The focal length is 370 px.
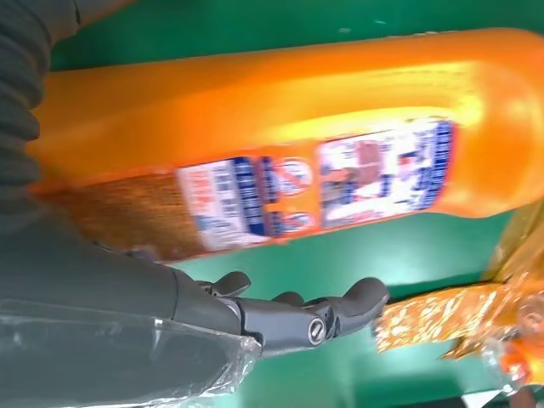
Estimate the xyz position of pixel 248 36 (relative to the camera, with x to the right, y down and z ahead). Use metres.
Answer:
(-0.010, -0.075, 0.166)

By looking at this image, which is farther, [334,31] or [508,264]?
[508,264]

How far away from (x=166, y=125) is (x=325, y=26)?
0.088 metres

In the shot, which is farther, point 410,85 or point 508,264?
point 508,264

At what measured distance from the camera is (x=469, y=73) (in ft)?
0.447

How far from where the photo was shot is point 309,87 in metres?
0.133

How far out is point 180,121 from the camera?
13.2 centimetres

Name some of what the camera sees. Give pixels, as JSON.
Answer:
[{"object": "bottle", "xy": [314, 144]}]

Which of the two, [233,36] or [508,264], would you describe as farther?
[508,264]

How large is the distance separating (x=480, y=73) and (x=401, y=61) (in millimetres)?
31

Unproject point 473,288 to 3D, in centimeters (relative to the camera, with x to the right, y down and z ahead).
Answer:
(19.3, 8.1, 33.9)

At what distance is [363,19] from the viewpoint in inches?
6.49

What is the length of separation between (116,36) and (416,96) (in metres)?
0.129

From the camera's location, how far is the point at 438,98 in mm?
138

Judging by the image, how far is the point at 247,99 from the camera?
13.2cm

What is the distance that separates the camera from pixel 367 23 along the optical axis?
0.166 m

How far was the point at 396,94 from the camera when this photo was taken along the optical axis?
0.137 m
